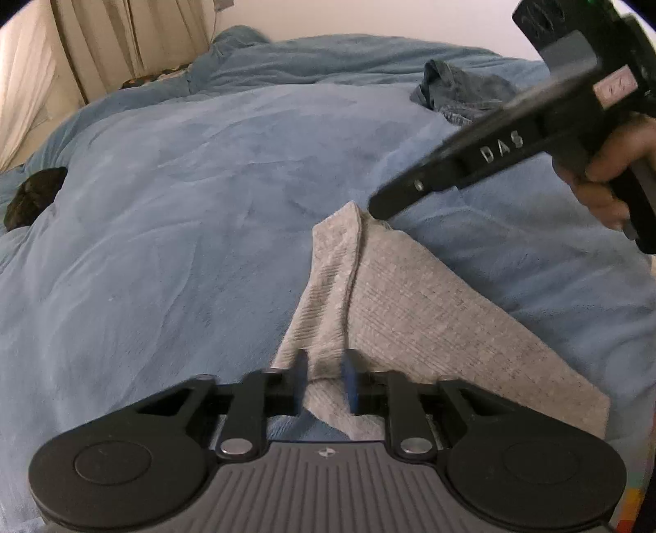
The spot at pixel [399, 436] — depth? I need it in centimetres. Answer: Approximately 6.5cm.
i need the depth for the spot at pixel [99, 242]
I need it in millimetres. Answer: I'd say 309mm.
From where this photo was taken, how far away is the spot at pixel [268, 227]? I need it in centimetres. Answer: The depth is 26.2cm.
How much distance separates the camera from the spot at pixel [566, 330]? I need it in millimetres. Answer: It's about 158mm away.
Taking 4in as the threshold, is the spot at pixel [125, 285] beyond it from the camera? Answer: Yes.
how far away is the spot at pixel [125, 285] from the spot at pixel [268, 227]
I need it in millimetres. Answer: Best guess: 155mm.
